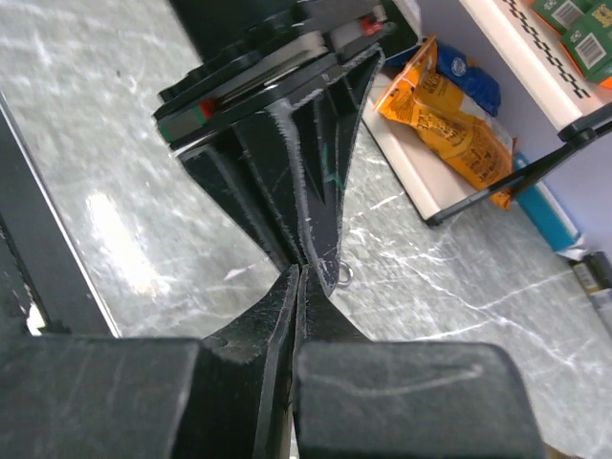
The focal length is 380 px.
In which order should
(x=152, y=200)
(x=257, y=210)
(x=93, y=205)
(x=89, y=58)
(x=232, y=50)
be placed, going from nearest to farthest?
1. (x=232, y=50)
2. (x=257, y=210)
3. (x=93, y=205)
4. (x=152, y=200)
5. (x=89, y=58)

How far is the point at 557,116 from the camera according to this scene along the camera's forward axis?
1.249 feet

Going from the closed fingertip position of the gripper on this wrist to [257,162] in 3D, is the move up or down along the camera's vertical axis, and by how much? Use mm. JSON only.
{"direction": "up", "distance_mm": 42}

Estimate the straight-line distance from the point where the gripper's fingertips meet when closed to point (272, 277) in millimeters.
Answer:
254

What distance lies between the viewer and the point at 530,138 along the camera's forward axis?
2.202ft

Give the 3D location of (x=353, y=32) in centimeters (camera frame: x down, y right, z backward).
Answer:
(-7.9, 1.6, -15.2)

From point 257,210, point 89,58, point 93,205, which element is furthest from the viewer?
point 89,58

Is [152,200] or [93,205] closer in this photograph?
[93,205]

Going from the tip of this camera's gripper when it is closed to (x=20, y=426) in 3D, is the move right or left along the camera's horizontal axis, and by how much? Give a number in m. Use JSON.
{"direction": "left", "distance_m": 0.018}

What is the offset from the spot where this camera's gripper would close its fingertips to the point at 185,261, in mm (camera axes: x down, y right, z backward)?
(14, -118, -214)

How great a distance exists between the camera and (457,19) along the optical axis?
1.958 feet

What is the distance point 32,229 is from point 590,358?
76.0 cm

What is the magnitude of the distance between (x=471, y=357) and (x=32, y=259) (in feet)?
1.218

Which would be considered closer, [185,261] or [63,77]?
[185,261]

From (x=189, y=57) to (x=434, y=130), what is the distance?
13.87 inches

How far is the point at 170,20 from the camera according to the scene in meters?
0.500

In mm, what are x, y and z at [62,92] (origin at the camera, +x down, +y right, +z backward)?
(-140, -259, -384)

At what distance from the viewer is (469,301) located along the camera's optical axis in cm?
51.9

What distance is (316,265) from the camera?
153 millimetres

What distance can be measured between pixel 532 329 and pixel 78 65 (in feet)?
2.248

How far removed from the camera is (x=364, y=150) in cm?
56.1

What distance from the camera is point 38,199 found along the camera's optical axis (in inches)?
13.06

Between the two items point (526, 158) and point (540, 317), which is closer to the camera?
point (540, 317)

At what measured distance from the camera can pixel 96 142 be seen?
37.7 cm

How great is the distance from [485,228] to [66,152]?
1.914ft

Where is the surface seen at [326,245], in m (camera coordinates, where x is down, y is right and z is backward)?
(0.008, 0.006, -0.160)

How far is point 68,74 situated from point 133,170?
132 mm
